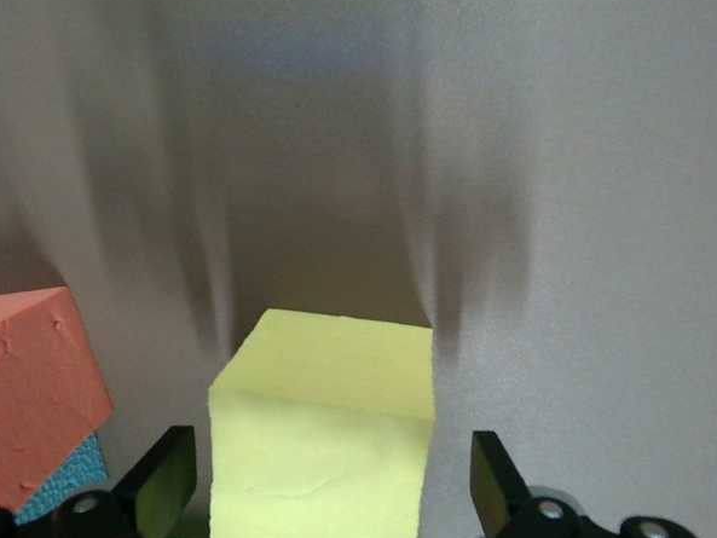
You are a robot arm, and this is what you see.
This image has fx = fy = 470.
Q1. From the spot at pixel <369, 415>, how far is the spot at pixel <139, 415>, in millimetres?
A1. Roughly 131 mm in a straight line.

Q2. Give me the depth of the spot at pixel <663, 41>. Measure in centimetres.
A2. Roughly 14.2 cm from the viewpoint.

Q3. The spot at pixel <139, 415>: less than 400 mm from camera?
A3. Yep.

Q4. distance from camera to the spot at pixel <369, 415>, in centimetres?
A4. Estimated at 12.1 cm.

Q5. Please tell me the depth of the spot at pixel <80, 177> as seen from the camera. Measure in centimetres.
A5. 17.4 cm.

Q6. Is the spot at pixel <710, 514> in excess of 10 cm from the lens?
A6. Yep.

